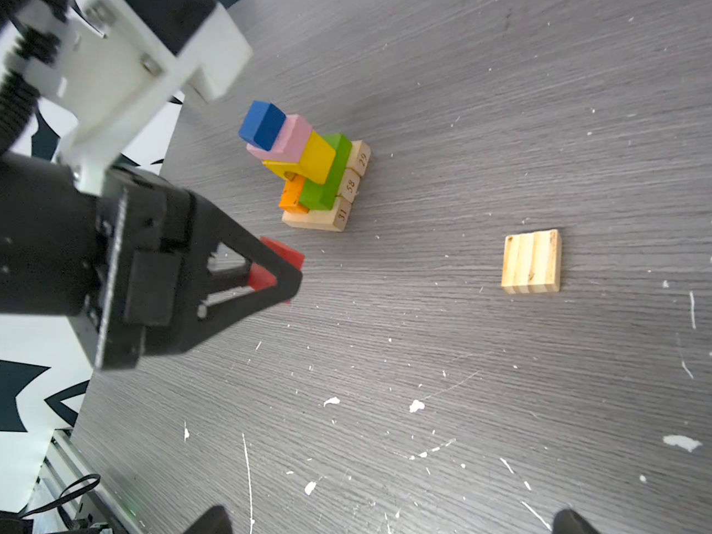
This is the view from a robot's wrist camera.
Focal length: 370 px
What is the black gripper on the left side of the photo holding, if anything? The black gripper on the left is holding a red block.
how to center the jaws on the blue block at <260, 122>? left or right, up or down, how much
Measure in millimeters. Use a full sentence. For a straight-on approach to the blue block at <260, 122>, shift the end effector 92 mm left and 81 mm up.
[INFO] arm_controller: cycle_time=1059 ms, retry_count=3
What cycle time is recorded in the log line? 1059 ms
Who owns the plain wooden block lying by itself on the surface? The photo does not show who owns the plain wooden block, so this cannot be determined.
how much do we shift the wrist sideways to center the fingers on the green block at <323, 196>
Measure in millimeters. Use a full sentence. The horizontal offset in the image from the tool tip to the green block at <323, 196> is 54 mm left.
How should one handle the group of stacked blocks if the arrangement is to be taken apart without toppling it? One should lift the blocks gently one at a time, starting with the topmost, so that the rest remain undisturbed.
